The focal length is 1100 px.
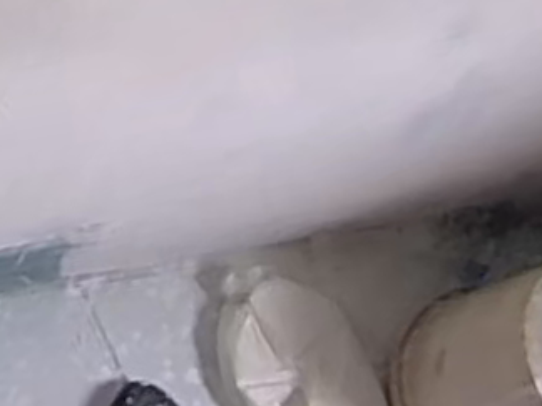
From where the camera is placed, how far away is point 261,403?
170.1 cm

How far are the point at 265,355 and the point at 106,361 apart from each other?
9.55 inches

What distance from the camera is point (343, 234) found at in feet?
6.097

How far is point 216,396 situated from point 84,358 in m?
0.213

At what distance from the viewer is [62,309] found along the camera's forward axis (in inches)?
66.28

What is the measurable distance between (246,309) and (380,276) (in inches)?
9.95

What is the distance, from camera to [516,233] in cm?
210.1

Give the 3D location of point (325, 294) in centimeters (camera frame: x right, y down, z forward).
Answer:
(8.6, 14.9, 184.1)

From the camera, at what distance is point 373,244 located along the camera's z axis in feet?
6.060

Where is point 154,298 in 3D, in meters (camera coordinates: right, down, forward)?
(-0.185, 0.150, 1.750)

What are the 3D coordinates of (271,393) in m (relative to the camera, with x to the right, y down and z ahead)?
(-0.002, 0.286, 1.701)

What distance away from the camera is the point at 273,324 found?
5.678 ft

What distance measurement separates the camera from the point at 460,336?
169.3cm

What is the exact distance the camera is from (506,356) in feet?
5.421

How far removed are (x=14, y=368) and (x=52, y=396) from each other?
72mm

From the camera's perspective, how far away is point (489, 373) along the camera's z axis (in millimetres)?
1679
